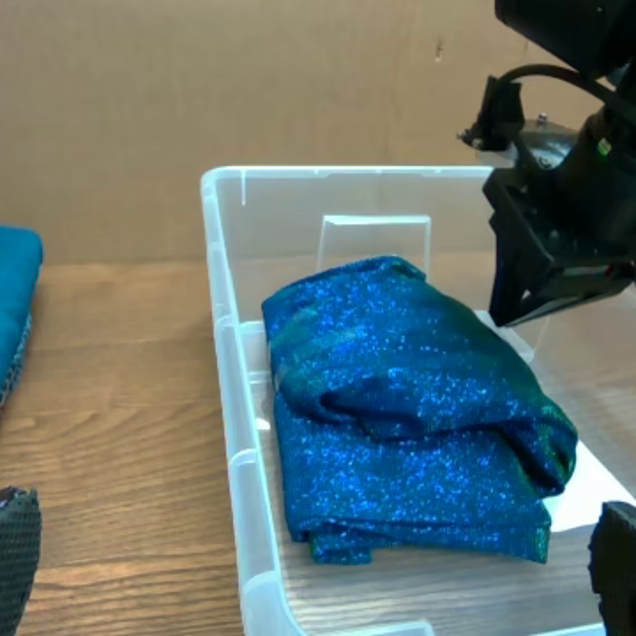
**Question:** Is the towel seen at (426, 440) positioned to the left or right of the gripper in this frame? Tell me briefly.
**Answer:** Right, as far as I can tell.

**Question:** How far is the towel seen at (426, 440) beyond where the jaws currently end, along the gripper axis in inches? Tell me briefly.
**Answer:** 6.5 inches ahead.

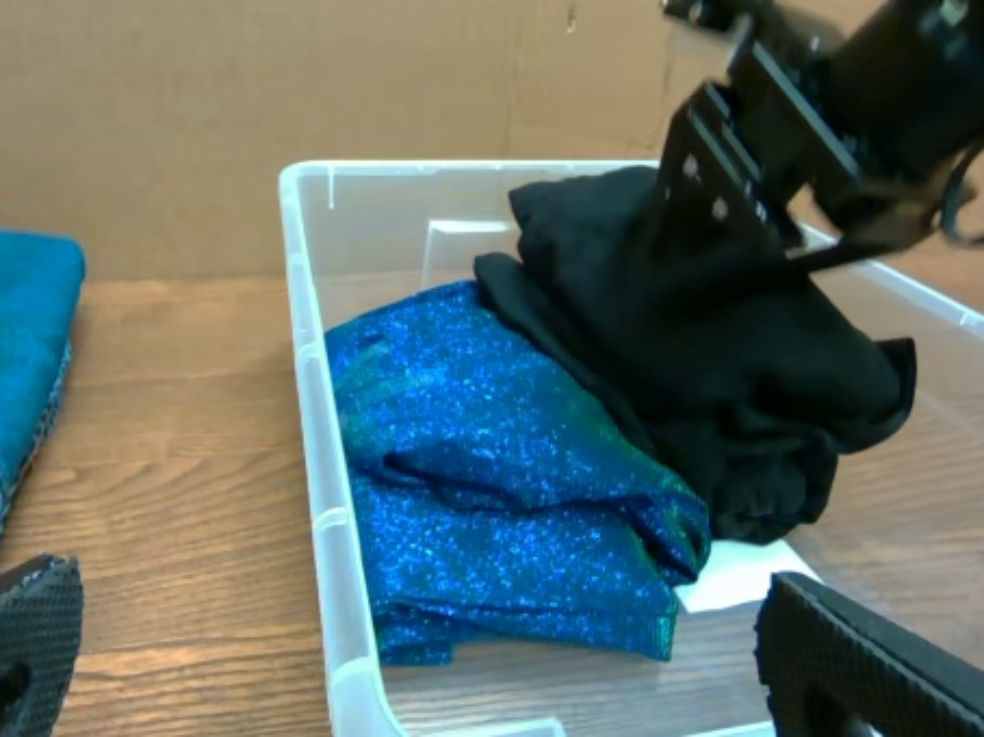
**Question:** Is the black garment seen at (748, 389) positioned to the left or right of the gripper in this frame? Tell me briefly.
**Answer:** Right, as far as I can tell.

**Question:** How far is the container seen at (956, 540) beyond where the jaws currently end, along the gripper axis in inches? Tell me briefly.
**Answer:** 6.7 inches ahead.

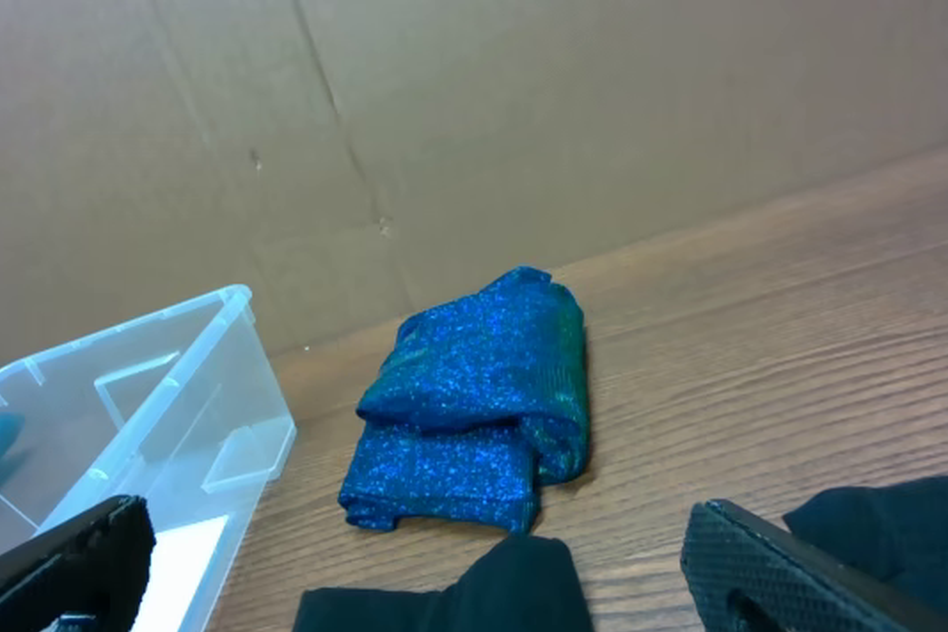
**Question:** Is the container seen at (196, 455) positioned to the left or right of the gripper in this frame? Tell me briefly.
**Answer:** Left, as far as I can tell.

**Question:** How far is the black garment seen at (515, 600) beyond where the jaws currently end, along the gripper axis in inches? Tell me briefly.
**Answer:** 4.7 inches ahead.

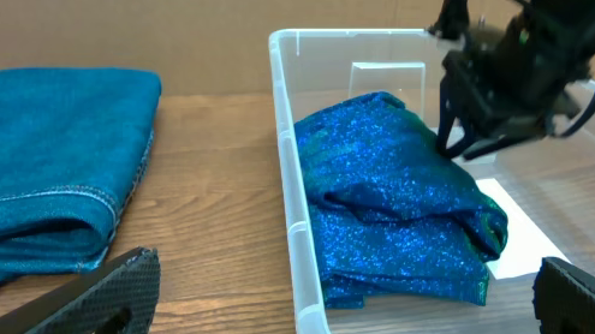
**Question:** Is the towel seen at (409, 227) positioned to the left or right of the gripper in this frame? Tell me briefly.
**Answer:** Right, as far as I can tell.

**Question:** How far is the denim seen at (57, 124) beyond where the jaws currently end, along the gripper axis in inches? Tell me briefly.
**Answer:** 10.9 inches ahead.

